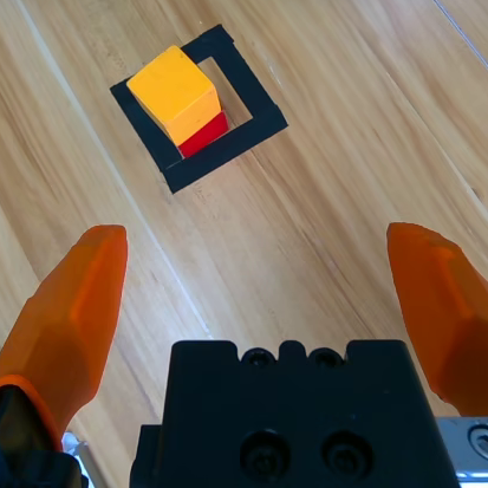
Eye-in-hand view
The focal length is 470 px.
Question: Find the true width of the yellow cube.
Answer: 4 centimeters.

